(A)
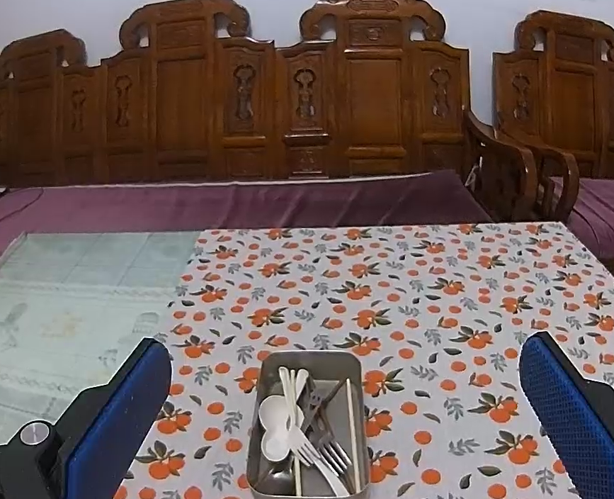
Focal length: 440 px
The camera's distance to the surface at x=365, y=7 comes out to 135.4 cm.
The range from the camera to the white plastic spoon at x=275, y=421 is 47.9 cm.
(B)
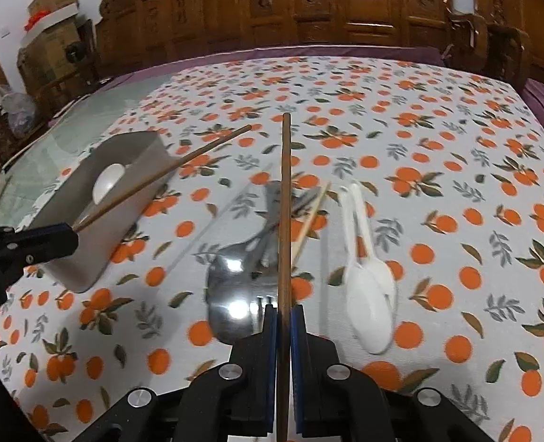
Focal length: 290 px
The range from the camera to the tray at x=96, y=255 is 25.4 cm.
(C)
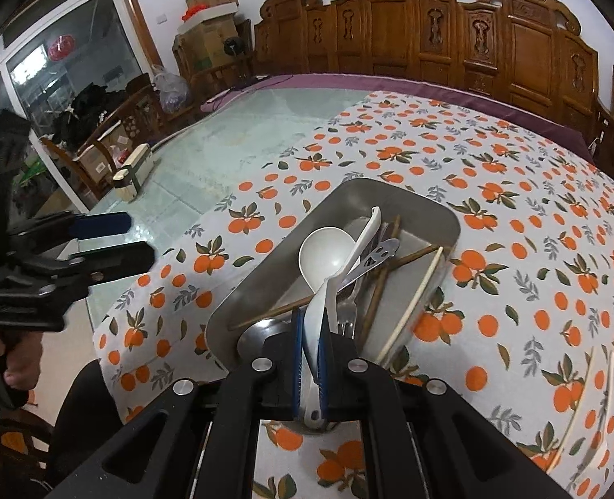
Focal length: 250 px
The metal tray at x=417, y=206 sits 21.7 cm from the camera.
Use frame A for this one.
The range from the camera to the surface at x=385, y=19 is 136.7 cm.
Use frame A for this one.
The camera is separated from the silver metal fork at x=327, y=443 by 44.8 cm.
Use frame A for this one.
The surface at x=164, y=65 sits 146.4 cm from the camera.
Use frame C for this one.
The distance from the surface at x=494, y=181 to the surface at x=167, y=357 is 46.0 cm.
